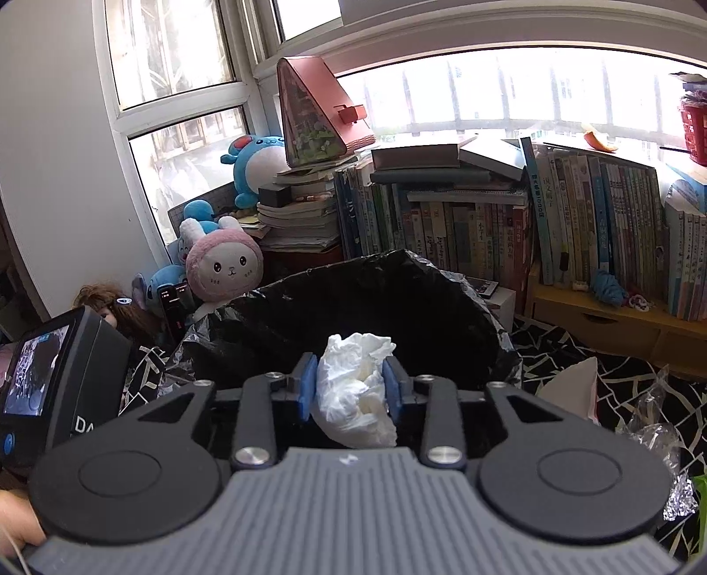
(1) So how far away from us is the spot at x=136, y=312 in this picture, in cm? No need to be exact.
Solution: 58 cm
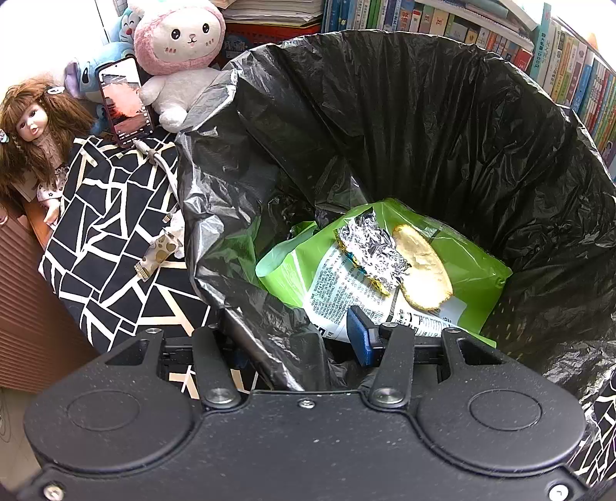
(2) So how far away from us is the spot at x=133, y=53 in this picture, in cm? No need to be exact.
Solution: 36 cm
